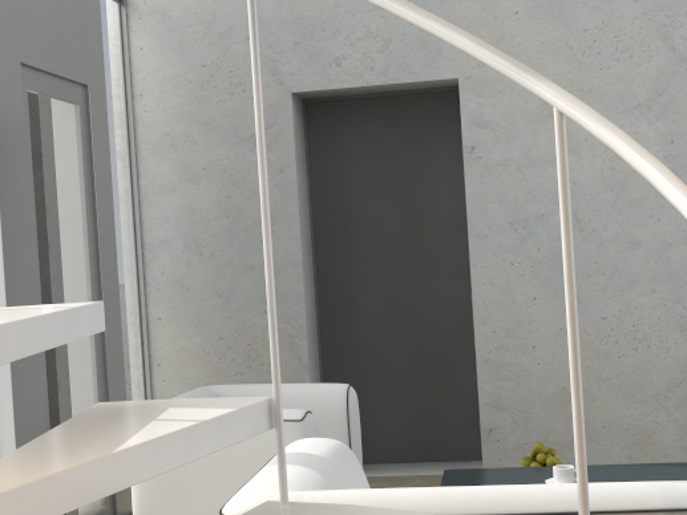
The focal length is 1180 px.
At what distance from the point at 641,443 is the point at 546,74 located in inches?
78.0

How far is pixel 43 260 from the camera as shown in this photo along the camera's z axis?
4.98 meters

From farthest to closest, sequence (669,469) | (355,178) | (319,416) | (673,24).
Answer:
1. (355,178)
2. (673,24)
3. (319,416)
4. (669,469)

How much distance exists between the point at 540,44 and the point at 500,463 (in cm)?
222

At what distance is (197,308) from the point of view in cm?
647

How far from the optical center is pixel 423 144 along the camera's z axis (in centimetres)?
663

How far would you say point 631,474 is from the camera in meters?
4.22

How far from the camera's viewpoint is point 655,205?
613 centimetres

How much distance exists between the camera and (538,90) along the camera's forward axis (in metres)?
1.81

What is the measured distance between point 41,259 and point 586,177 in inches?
112

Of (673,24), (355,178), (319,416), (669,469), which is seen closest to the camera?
(669,469)

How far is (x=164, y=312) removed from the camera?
21.3ft

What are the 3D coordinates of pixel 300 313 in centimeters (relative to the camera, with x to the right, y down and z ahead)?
(-23, 31, 639)

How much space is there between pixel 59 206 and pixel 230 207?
1.40 metres

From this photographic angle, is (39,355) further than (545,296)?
No

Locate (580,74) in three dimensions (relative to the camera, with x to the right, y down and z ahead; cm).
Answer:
(123, -95, 617)

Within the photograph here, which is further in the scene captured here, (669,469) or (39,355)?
(39,355)

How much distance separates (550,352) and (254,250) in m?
1.67

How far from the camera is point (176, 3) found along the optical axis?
6.45 meters

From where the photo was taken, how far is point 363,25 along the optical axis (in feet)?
20.7

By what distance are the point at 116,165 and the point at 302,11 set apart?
1.30 metres

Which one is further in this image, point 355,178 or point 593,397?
point 355,178

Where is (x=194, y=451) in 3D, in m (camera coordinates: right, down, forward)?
(-0.25, 0.32, 1.94)
